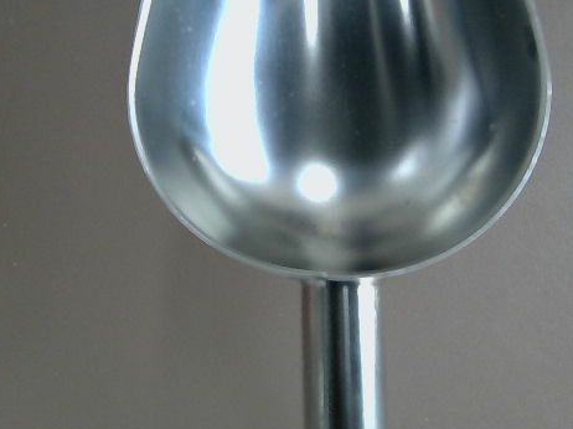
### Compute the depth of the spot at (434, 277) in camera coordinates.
That's 12.2in.

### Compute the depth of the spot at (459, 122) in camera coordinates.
That's 5.7in.

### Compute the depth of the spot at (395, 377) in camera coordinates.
That's 12.5in.

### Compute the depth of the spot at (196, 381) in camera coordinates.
That's 12.4in.

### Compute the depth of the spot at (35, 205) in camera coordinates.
That's 11.8in.

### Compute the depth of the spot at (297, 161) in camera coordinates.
That's 5.5in.

